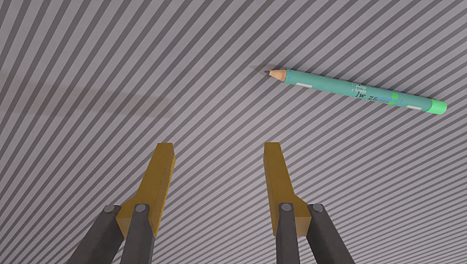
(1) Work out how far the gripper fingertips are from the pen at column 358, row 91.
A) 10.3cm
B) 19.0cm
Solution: A)
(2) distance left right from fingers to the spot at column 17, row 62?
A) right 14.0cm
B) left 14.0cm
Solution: B)
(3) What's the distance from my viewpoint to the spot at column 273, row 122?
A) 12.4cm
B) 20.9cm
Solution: B)
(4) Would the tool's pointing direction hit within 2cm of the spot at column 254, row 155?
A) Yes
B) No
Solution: B)
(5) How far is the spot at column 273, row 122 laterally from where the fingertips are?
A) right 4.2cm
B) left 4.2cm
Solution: A)
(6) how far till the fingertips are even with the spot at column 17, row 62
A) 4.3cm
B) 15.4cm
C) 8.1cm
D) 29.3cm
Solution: A)
